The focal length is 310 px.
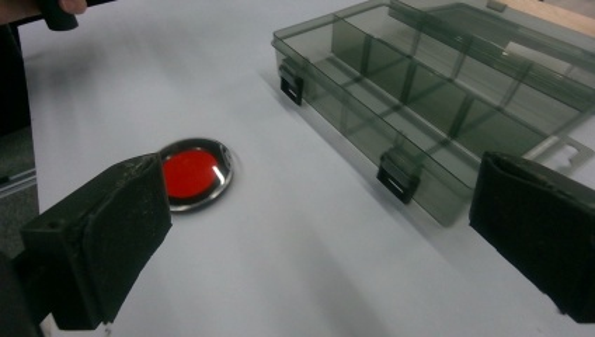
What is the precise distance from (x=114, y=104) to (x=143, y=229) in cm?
24.1

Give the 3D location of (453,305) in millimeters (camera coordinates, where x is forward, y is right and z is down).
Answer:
(151, 78, 68)

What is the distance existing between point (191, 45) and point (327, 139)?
0.668ft

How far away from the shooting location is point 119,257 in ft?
0.21

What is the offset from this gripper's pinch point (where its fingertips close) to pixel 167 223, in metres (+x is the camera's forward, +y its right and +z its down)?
(-0.028, -0.045, 0.009)

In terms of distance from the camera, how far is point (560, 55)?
0.936ft

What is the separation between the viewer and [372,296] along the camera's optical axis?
0.510ft

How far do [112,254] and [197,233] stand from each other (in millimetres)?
123

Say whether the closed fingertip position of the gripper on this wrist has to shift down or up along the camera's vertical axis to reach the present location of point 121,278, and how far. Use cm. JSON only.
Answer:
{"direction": "down", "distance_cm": 1.7}

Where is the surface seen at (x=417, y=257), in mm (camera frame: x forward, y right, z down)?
(167, 66, 49)

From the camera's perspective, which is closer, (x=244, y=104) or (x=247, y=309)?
(x=247, y=309)

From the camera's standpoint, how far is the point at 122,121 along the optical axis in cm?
25.3

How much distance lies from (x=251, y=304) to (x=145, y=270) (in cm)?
6.4

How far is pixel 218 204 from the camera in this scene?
195mm

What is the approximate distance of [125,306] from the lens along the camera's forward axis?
0.16 meters

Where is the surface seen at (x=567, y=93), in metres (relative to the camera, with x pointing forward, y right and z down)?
(0.203, 0.182, -0.050)

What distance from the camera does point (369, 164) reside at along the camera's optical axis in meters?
0.21

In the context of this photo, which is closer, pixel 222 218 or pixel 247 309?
pixel 247 309

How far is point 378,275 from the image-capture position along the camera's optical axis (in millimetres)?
162

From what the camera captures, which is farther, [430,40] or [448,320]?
[430,40]

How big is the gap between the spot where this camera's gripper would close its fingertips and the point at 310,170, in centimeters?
9.7

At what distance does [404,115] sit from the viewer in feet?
0.79

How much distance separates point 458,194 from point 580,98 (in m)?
0.13

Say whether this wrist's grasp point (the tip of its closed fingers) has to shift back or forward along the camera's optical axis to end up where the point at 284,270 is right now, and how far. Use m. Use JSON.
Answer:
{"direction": "forward", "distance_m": 0.054}

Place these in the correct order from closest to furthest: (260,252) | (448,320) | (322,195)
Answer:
(448,320), (260,252), (322,195)

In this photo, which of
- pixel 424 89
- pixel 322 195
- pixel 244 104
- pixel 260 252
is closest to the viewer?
pixel 260 252

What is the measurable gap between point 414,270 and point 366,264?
25 mm
